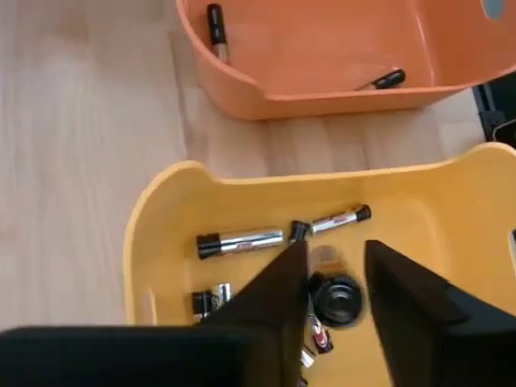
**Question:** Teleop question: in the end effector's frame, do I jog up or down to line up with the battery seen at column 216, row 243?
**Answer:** Move down.

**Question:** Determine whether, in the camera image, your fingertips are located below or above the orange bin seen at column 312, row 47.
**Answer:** The fingertips appear below the orange bin seen at column 312, row 47 in the camera image.

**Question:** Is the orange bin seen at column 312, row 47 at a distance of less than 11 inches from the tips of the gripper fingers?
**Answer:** yep

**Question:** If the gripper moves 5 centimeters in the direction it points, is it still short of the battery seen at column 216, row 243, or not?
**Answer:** yep

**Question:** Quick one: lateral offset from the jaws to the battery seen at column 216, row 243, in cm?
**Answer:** Should be 6.3 centimeters to the left.

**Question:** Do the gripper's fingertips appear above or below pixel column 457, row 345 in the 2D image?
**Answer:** The gripper's fingertips appear above pixel column 457, row 345 in the 2D image.

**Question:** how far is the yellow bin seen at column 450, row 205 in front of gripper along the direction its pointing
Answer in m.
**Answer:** That'd be 0.125 meters.

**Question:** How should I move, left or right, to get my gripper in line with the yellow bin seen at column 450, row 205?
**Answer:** Right.

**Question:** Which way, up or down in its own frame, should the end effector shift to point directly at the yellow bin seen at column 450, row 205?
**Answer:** Move the gripper down.

